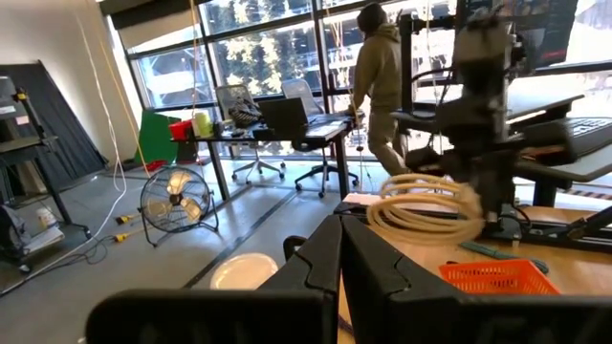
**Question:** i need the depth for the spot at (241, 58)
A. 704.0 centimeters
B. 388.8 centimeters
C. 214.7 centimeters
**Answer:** B. 388.8 centimeters

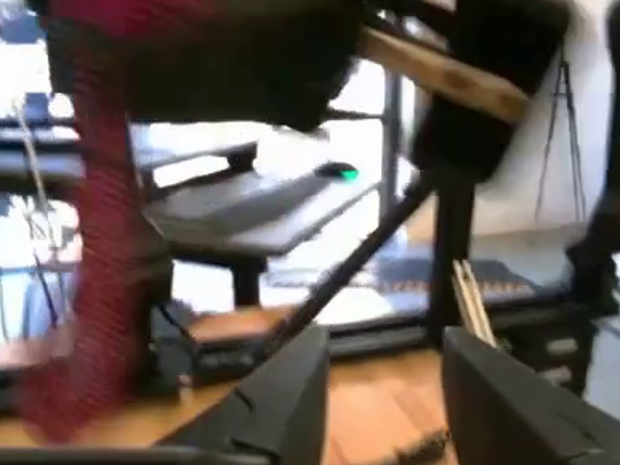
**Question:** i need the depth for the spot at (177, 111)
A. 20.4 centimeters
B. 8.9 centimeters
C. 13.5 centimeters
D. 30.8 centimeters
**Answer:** C. 13.5 centimeters

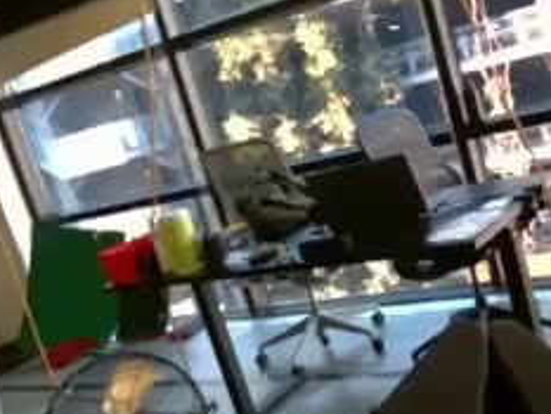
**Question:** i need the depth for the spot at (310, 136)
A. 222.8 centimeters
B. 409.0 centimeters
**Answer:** B. 409.0 centimeters

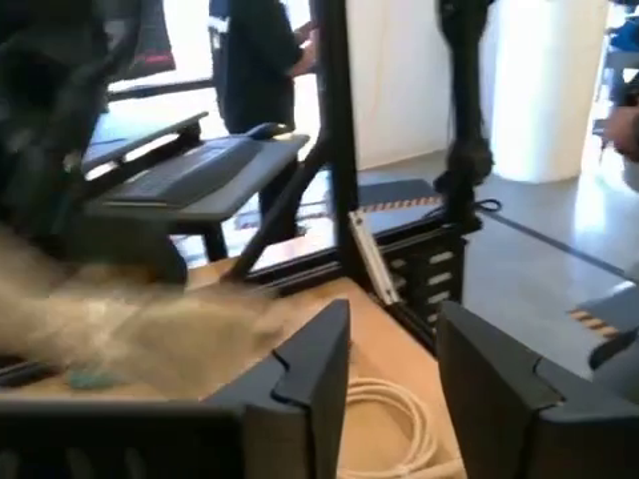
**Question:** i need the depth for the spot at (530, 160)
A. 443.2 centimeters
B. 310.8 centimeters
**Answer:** B. 310.8 centimeters

